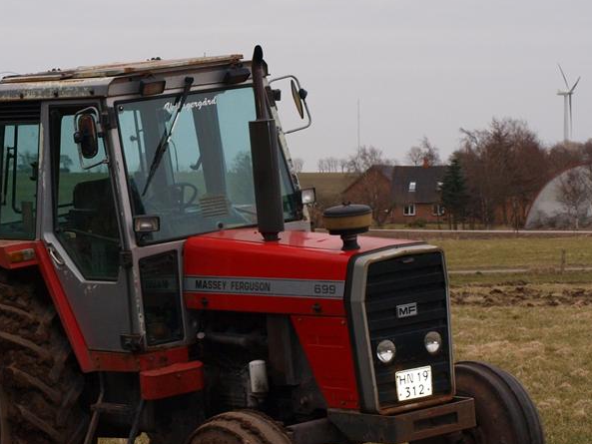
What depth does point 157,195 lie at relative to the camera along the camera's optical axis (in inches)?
357

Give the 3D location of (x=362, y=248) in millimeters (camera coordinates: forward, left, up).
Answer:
(8594, -393, -159)

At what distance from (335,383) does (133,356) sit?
134cm

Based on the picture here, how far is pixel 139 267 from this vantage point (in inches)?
353

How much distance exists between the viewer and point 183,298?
360 inches

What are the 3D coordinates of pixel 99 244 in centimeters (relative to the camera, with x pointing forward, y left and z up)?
(913, 124, -14)

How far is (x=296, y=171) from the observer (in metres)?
9.82

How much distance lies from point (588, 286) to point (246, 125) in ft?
76.5

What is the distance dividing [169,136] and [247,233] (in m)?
0.78

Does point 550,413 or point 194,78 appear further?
point 550,413

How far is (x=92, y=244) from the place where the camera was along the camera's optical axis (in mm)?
9185

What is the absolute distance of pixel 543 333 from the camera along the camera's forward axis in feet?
69.1

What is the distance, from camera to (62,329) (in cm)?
937

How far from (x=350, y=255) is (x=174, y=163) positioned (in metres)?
1.39

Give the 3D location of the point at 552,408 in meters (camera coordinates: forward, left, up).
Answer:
(13.84, -2.43, -1.77)

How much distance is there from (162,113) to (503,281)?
25201 mm

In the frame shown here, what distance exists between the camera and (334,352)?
28.1ft

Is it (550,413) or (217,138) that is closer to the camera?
(217,138)

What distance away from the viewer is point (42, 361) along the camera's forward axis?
29.8 ft

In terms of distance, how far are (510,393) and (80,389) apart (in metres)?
2.72
